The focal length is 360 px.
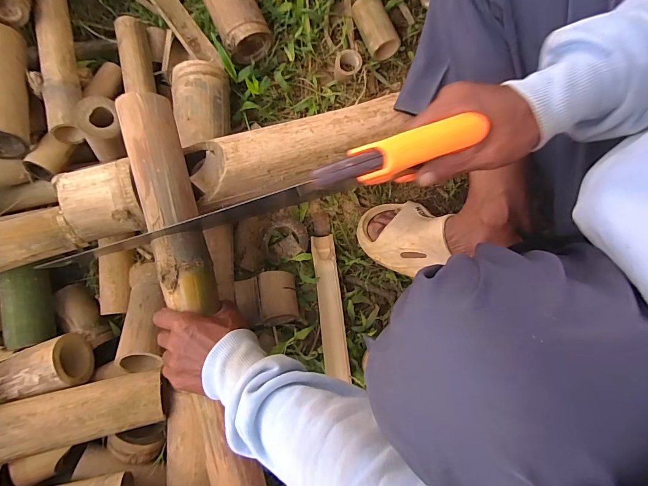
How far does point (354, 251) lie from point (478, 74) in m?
0.297

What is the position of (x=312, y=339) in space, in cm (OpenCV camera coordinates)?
(-1.9, 14.9, 55.3)

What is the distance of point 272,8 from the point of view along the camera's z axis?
665 mm

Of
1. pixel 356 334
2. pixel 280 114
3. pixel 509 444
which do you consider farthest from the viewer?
pixel 280 114

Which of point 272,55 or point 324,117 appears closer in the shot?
point 324,117

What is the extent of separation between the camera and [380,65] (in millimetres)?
656

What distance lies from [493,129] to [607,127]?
0.379ft

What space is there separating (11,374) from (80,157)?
1.071ft

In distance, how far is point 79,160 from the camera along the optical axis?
57.5 centimetres

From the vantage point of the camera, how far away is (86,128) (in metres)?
0.459

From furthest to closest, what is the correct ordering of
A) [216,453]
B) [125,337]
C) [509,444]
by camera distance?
[125,337], [216,453], [509,444]

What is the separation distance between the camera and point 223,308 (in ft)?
1.421

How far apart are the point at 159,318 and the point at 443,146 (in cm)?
34.9

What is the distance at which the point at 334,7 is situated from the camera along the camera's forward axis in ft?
2.187

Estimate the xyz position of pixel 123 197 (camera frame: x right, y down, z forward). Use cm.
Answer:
(-23.9, -5.4, 42.5)

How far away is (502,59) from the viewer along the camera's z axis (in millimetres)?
404

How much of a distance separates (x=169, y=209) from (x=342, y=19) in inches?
19.34

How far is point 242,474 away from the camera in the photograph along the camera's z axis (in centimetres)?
42.2

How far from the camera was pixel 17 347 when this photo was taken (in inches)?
17.99

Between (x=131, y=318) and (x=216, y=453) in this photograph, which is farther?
(x=131, y=318)

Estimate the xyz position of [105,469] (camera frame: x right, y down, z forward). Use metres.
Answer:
(-0.276, 0.286, 0.452)

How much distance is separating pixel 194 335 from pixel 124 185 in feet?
0.649

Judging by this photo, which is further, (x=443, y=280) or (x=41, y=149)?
(x=41, y=149)
